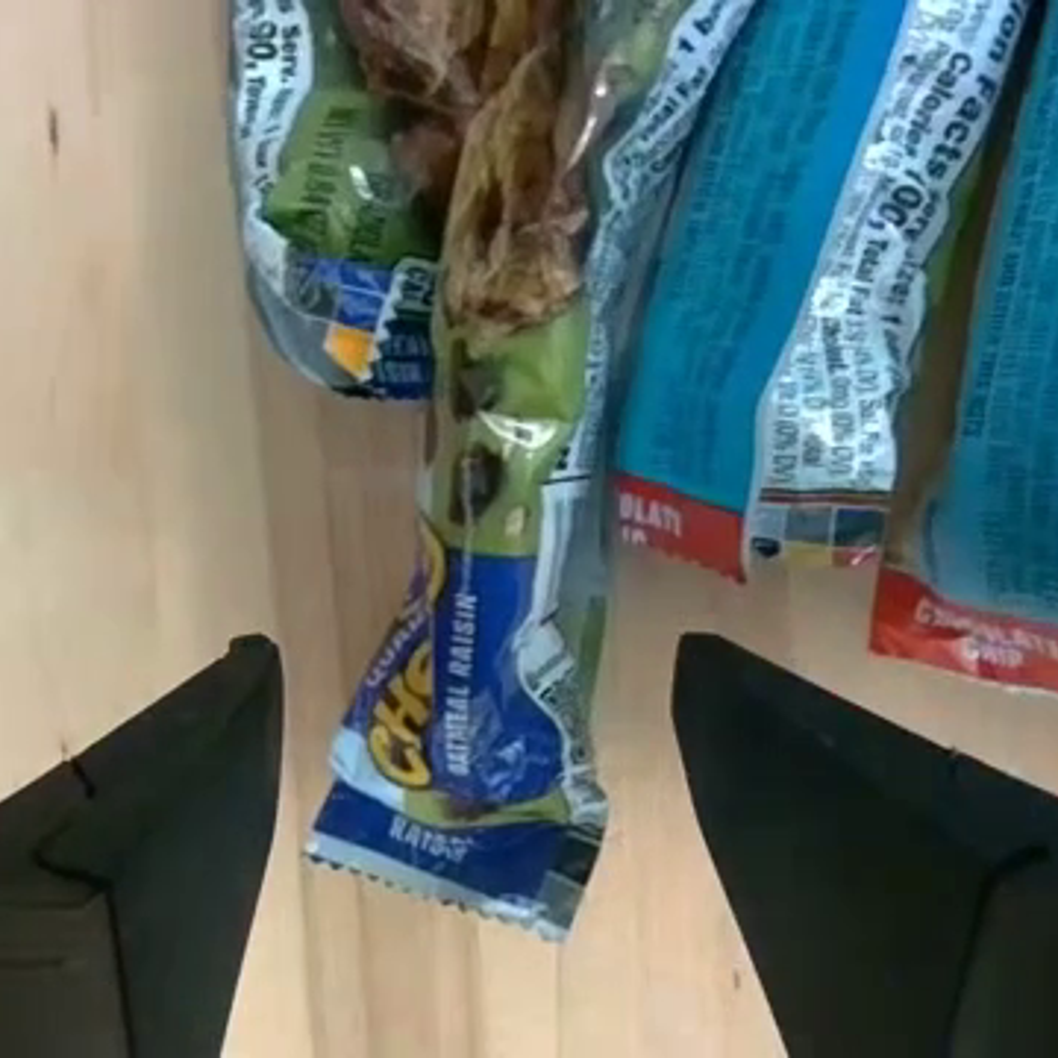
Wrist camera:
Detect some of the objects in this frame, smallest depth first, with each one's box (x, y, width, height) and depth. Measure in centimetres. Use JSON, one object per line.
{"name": "green snack bar", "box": [309, 0, 443, 938], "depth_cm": 10.3}
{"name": "green snack bar", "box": [229, 0, 212, 400], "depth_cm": 10.5}

